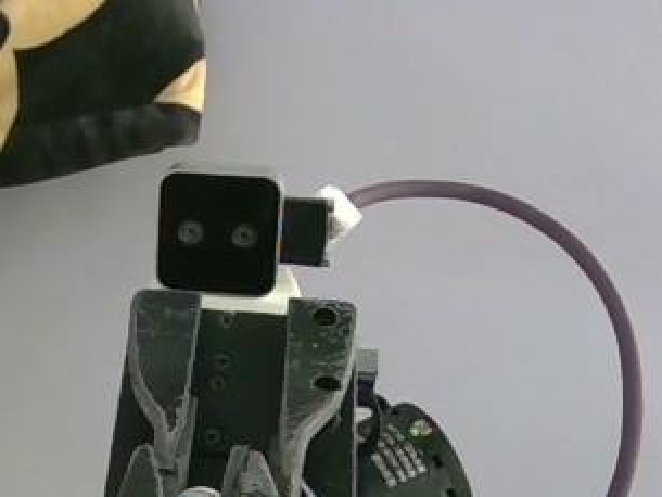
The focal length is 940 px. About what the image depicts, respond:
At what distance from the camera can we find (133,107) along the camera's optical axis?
27.27 inches

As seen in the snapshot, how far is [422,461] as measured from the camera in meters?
0.361

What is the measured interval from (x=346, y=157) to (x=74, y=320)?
0.274 meters

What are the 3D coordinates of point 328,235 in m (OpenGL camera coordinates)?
(-0.002, 0.004, -0.333)

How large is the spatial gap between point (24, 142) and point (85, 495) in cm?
32.9

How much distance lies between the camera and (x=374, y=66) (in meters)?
0.825

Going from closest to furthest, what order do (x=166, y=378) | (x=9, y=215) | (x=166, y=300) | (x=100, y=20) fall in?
(x=166, y=378), (x=166, y=300), (x=100, y=20), (x=9, y=215)

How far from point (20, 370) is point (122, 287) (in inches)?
4.62

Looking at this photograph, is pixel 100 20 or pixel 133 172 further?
pixel 133 172

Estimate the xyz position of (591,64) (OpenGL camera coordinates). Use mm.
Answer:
(214, 152, -841)

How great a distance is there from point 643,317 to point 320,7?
0.384m

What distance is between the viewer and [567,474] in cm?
84.3

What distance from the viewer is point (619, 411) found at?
84.6cm

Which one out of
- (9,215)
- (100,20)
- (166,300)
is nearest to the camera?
(166,300)

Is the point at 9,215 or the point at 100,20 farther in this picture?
the point at 9,215

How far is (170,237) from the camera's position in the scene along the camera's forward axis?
0.323 m

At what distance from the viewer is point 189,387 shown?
0.253m

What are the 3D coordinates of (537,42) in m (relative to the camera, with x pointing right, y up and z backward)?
(0.168, 0.170, -0.837)

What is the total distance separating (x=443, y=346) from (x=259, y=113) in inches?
10.07

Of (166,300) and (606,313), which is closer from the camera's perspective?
(166,300)

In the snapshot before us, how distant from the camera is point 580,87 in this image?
84.1 centimetres

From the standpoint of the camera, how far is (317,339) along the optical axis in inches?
10.86

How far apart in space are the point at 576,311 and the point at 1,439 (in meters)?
0.517
